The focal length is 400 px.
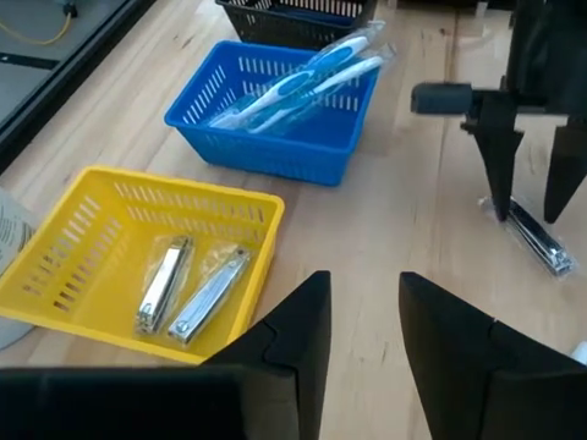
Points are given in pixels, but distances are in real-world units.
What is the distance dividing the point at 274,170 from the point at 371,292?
0.132 m

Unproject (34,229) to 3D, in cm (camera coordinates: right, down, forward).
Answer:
(-17.8, 0.6, 29.0)

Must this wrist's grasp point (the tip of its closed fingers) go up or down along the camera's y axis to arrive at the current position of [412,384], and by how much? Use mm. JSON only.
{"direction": "down", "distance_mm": 84}

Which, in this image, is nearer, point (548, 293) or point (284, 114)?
point (548, 293)

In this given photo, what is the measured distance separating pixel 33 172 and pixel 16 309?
0.175 metres

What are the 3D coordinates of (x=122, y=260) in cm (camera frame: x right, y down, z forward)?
(-13.0, 3.1, 31.6)

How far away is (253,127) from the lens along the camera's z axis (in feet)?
1.115

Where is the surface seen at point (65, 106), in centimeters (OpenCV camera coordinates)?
(-23.5, -11.8, 43.4)

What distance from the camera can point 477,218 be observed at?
304 millimetres

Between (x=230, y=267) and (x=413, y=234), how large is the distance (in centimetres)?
14.2

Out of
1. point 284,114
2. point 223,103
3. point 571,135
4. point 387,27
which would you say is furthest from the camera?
point 387,27

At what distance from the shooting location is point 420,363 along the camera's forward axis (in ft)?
0.279

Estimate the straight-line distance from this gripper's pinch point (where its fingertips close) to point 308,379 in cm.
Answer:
4.2

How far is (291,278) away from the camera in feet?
0.966

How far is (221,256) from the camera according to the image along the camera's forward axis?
30.5 centimetres

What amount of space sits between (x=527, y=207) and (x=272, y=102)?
0.227 metres

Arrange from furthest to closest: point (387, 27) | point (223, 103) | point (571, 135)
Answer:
point (387, 27) > point (223, 103) > point (571, 135)

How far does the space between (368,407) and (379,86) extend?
30.7 cm

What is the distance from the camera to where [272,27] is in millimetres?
423

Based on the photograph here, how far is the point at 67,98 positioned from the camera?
17.32 inches

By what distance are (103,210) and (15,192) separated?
123 mm

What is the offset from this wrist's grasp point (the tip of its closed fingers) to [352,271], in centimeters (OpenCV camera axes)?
(2.4, 1.9, 18.3)

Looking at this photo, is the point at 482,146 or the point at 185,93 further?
the point at 185,93

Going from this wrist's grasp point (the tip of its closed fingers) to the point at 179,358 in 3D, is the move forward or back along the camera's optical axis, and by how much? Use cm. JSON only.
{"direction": "forward", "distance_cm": 10.7}

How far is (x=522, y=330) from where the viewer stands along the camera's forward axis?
25.2cm

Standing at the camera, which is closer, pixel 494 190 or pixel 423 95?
pixel 423 95

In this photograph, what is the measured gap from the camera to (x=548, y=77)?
0.740 feet
